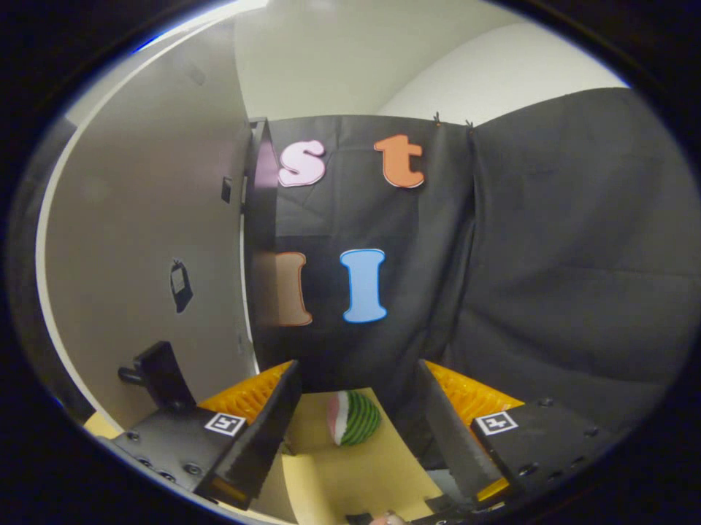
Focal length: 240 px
Checking: how far is pixel 278,232 from my camera right now? In centimetres, please. Roughly is fine. Digits only.

87

What's the depth of pixel 347,188 in this frame? In centimetres, please. Roughly is fine. Digits only.

86

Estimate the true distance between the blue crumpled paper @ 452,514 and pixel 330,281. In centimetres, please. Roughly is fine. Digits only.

Not in this picture.

Give a pixel on the black cloth wall, and its distance along the optical axis in centimetres.

550,254, 52 centimetres

